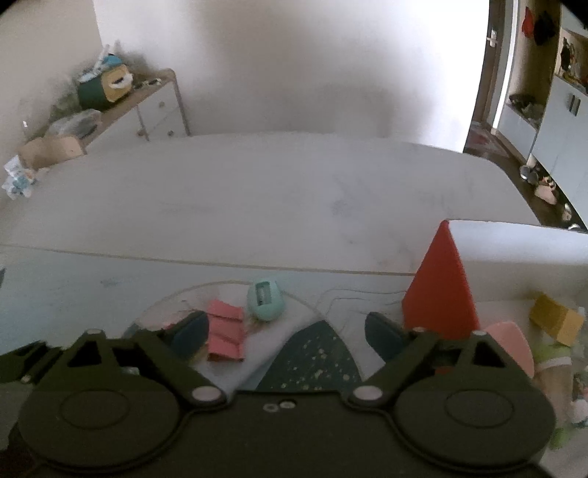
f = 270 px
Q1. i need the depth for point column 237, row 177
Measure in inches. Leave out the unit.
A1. 14.8

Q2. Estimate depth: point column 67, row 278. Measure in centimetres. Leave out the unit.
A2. 27.8

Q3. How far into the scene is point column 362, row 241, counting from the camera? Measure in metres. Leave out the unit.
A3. 0.286

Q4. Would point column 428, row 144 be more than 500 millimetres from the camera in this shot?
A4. yes

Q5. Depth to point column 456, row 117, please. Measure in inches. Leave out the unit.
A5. 34.9

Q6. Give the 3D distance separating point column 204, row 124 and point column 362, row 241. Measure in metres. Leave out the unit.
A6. 1.060

